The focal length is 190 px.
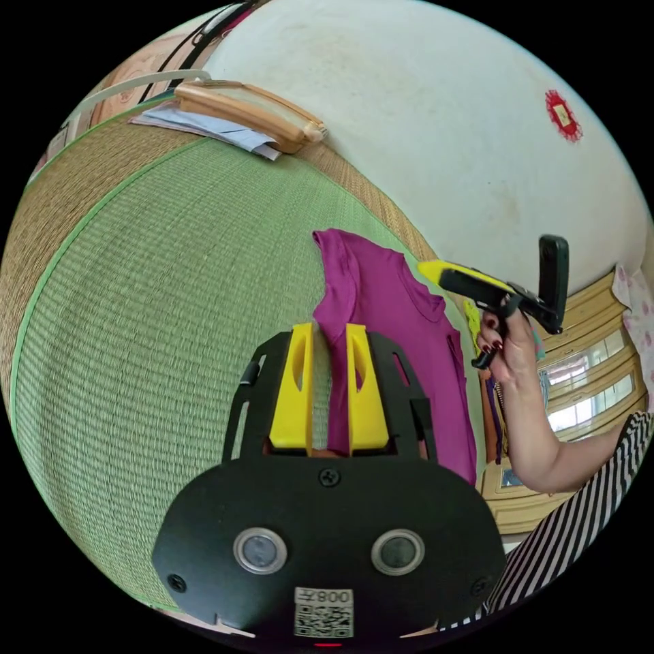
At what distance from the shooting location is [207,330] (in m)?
0.180

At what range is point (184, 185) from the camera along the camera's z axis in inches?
7.61

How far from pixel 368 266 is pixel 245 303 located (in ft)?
1.028

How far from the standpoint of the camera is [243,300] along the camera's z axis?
0.717 feet

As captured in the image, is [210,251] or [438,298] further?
[438,298]

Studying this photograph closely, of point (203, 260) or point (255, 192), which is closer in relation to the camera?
point (203, 260)

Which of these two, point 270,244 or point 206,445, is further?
point 270,244

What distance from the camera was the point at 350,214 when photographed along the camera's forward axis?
488mm

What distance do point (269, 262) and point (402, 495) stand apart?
287 millimetres

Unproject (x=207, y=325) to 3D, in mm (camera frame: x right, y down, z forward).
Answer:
(-131, -7, 181)

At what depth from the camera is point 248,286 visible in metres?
0.229

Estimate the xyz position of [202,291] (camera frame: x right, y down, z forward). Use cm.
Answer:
(-14.4, -4.6, 18.7)

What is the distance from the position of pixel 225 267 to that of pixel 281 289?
0.267 ft

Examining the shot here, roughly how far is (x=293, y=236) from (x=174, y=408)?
31.0cm

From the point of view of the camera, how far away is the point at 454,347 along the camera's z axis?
68.0 cm

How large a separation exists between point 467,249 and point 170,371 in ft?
4.973

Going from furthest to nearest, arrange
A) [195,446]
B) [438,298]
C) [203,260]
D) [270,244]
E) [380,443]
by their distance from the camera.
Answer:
[438,298] > [270,244] > [203,260] > [195,446] > [380,443]

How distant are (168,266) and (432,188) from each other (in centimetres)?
113.3

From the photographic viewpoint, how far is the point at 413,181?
2.400 ft

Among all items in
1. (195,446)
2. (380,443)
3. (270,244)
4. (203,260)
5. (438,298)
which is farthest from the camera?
(438,298)

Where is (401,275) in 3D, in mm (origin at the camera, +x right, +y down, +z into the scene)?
(215, -169, 534)

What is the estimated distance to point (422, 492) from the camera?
0.134 feet

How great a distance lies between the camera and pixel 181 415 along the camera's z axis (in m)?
0.137
